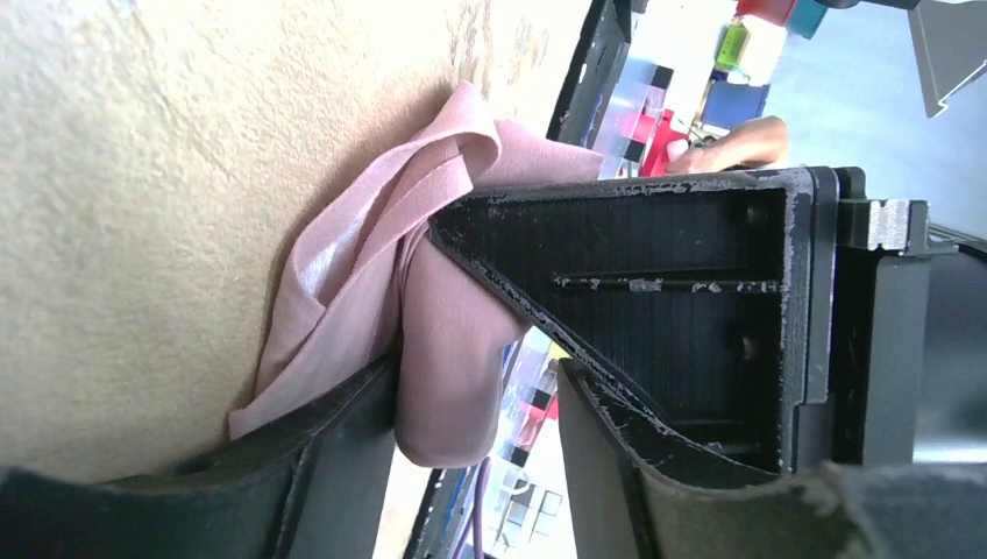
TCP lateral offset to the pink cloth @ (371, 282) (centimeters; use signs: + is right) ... -2.2
